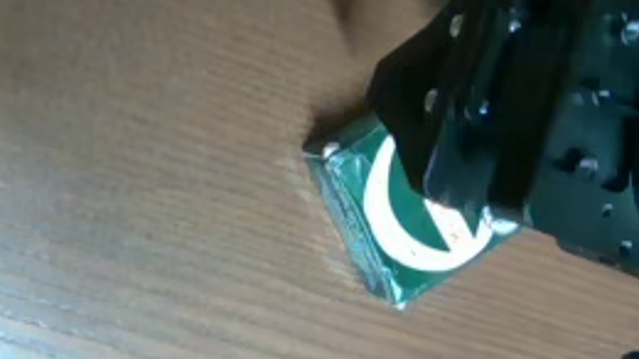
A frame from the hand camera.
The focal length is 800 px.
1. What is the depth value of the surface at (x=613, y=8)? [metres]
about 0.177 metres
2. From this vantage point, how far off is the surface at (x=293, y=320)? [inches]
about 11.8 inches
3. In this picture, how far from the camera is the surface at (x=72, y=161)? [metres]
about 0.261 metres
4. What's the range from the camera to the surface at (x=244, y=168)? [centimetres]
about 28.7 centimetres
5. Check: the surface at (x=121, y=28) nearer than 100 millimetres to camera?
no
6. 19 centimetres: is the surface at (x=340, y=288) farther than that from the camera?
yes
